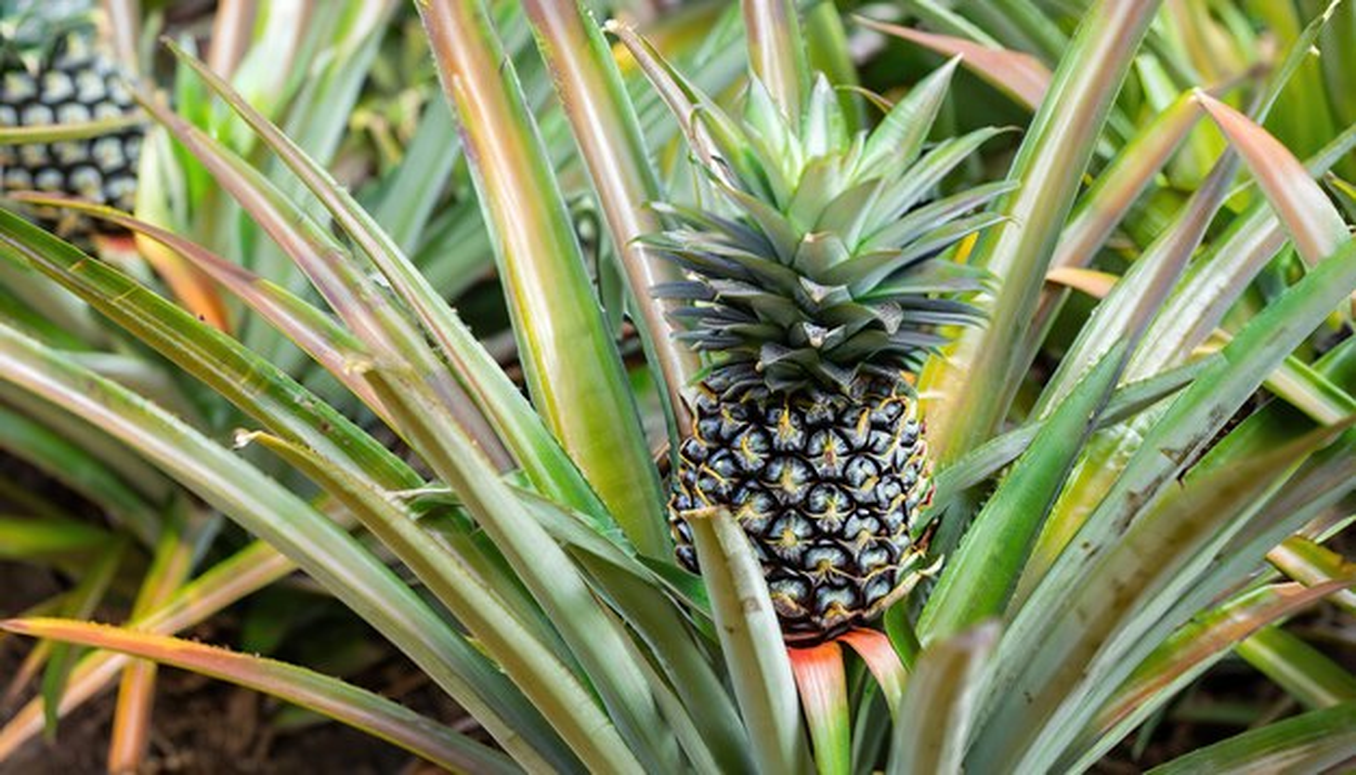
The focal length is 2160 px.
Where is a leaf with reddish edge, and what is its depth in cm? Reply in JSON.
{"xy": [254, 297], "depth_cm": 112.0}
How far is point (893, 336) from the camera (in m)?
1.005
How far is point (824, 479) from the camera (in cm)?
101.6
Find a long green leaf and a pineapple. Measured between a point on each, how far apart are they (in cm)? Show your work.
Long green leaf: pixel (434, 321), depth ~ 106.4 cm
Pineapple: pixel (819, 343), depth ~ 97.3 cm
Offset in the image plane ~ 18.4 cm
Depth offset = 106.4 - 97.3 = 9.1 cm
Straight-line distance = sqrt(offset in the image plane**2 + depth offset**2) = sqrt(18.4**2 + 9.1**2) = 20.5 cm
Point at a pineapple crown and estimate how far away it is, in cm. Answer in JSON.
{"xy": [819, 239], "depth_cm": 96.8}
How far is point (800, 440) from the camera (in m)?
1.016
